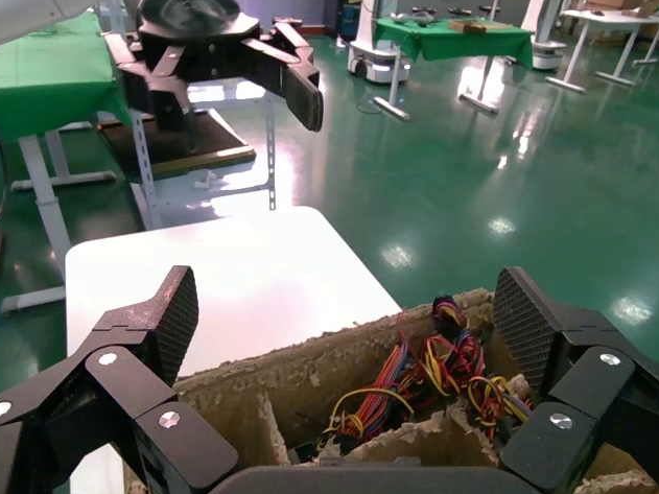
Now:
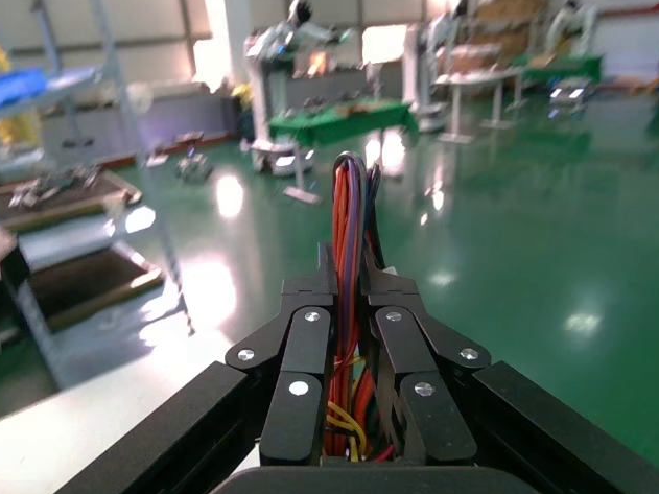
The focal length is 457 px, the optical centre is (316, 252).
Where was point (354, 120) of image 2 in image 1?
[468, 38]
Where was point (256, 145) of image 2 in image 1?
[356, 44]
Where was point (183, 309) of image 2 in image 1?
[269, 187]
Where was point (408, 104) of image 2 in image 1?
[530, 32]
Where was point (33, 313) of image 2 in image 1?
[144, 155]
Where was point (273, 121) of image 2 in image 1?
[381, 21]
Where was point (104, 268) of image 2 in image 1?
[202, 131]
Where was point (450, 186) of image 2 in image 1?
[541, 134]
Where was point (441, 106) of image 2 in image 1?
[559, 43]
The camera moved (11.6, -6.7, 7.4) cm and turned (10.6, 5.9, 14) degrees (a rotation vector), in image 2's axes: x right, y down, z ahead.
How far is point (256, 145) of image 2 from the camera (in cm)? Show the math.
Match in image 1: (356, 44)
Lens distortion: small
With the camera's turn undone = (356, 44) rotated by (-10.6, -5.9, -14) degrees = (270, 141)
Shift in x = 270 - 256 = 14 px
Pixels from centre = 270 - 316 = -46 px
Depth = (focal length * move right - pixels from centre * move ahead) / shift = (457 * 11.6 - (-46) * 7.4) / 14 = (5301.2 - (-340.4)) / 14 = 5641.6 / 14 = 403.0 cm
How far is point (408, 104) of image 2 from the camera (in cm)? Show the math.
Match in image 1: (530, 32)
Lens distortion: small
With the camera's turn undone = (530, 32) rotated by (-10.6, -5.9, -14) degrees = (420, 100)
Shift in x = 420 - 408 = 12 px
Pixels from centre = 420 - 316 = 104 px
Depth = (focal length * move right - pixels from centre * move ahead) / shift = (457 * 11.6 - 104 * 7.4) / 12 = (5301.2 - 769.6) / 12 = 4531.6 / 12 = 377.6 cm
